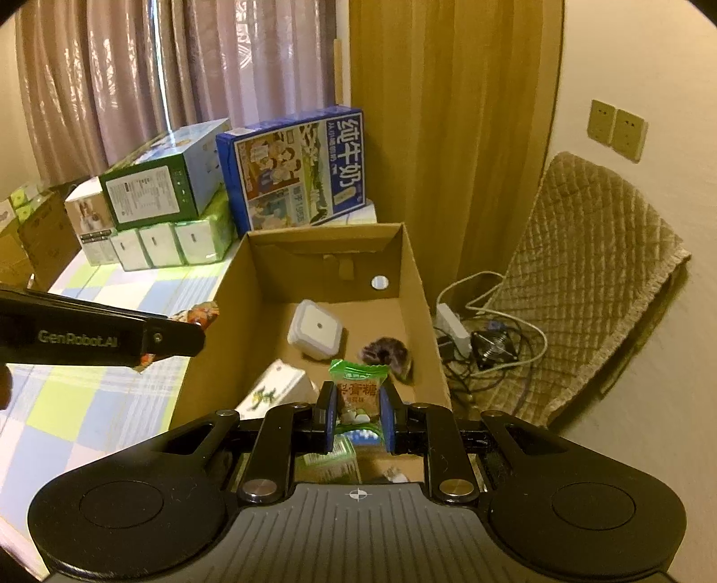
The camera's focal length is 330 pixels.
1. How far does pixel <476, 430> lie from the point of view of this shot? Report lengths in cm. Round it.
8 cm.
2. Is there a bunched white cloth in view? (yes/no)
No.
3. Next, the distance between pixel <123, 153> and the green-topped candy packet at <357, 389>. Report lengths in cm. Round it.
185 cm.
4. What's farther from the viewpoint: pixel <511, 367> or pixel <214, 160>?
Pixel <511, 367>.
